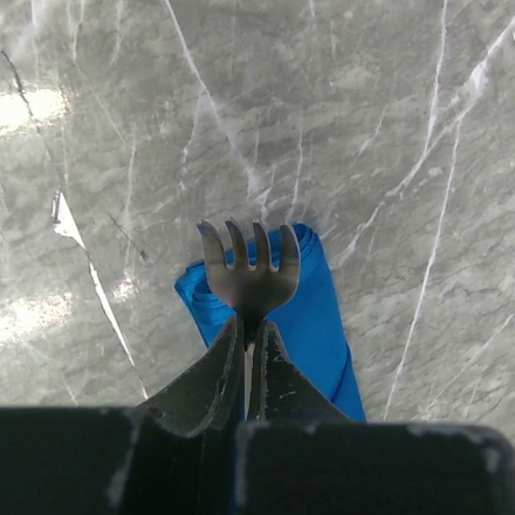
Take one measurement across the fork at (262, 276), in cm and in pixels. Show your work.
Real size ≈ 2.6 cm
Opposite edges: (210, 286), (298, 270)
Apparent size = √((298 - 210)² + (286 - 270)²) = 89 px
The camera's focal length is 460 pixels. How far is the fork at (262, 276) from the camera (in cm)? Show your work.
Distance = focal length · real size / apparent size = 460 · 2.6 / 89 = 13.4 cm
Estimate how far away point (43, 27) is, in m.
0.188
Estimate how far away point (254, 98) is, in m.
0.224
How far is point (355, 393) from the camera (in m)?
0.298
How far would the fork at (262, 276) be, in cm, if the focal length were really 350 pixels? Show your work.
Distance = focal length · real size / apparent size = 350 · 2.6 / 89 = 10.2 cm
